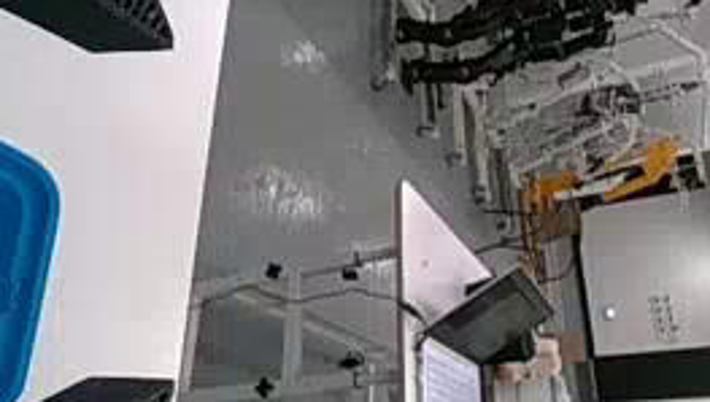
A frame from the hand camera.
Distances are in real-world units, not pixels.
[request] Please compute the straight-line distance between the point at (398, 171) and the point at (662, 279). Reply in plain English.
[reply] The distance separating the point at (398, 171) and the point at (662, 279) is roughly 7.54 m.
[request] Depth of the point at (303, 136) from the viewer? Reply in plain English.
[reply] From the look of it, the point at (303, 136) is 2.33 m from the camera.
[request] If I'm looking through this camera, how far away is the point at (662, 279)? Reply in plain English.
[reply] The point at (662, 279) appears at a camera distance of 8.95 m.
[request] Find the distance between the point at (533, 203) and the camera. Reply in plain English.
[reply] The point at (533, 203) is at a depth of 6.43 m.
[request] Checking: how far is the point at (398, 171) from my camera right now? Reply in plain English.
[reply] From the viewpoint of this photo, the point at (398, 171) is 3.16 m away.
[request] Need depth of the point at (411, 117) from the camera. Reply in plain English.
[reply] In camera coordinates, the point at (411, 117) has a depth of 3.49 m.
